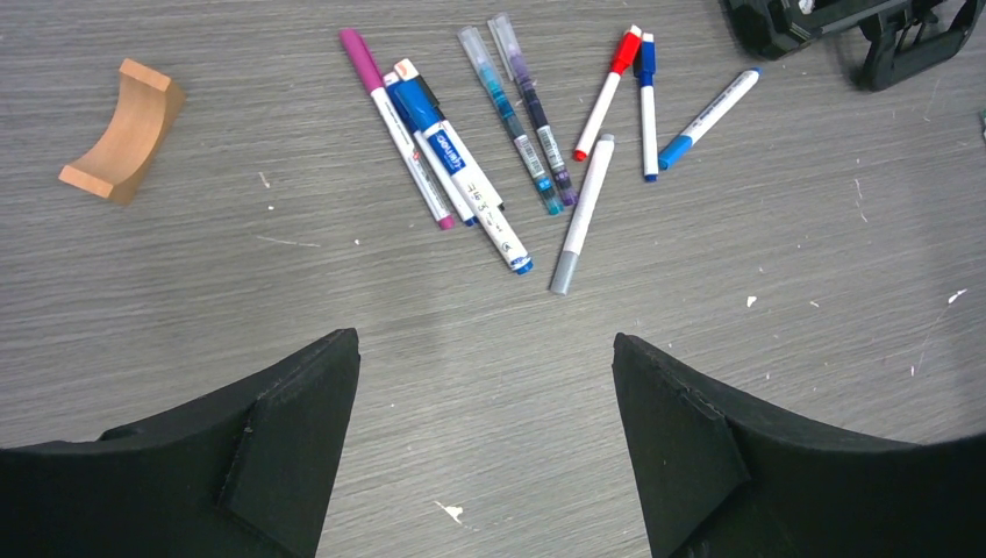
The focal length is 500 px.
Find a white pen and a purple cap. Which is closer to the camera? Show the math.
White pen: pixel (607, 142), depth ≈ 36.2 cm
Purple cap: pixel (361, 57), depth ≈ 31.9 cm
Depths: 31.9 < 36.2
Closer: purple cap
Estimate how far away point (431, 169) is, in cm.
33.5
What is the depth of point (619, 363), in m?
0.14
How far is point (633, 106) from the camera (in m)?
0.38
